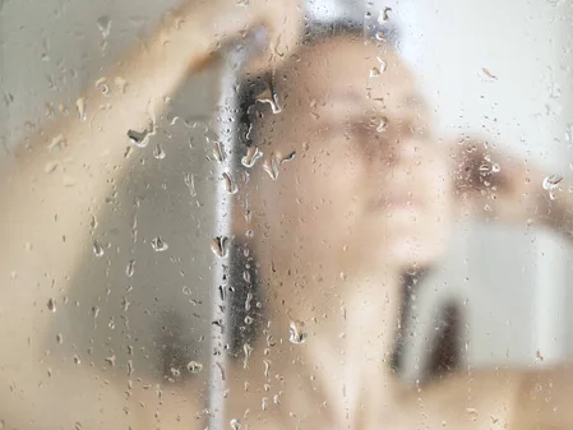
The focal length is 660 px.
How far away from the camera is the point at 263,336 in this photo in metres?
0.46

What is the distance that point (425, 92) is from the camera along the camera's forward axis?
0.48 m

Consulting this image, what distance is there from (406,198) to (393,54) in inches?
4.1

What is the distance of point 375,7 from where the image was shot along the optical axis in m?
0.48

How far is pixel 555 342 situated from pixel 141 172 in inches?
13.0

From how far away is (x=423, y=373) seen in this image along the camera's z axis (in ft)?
1.54

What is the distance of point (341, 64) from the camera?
0.47 m

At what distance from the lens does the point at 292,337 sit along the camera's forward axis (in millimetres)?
461

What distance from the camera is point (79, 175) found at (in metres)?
0.47

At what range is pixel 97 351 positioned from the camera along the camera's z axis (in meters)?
0.45

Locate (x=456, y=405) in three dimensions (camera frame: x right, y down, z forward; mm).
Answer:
(123, 138, 472)

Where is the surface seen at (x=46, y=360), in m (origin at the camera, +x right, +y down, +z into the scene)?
(-0.17, 0.10, 0.46)

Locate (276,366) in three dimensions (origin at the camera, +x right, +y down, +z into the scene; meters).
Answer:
(-0.01, 0.11, 0.46)

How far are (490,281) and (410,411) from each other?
112mm

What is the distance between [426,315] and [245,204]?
0.15 m

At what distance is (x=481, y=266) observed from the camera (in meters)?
0.48

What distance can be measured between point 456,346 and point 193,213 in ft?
0.70

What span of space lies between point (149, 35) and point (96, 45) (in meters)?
0.04
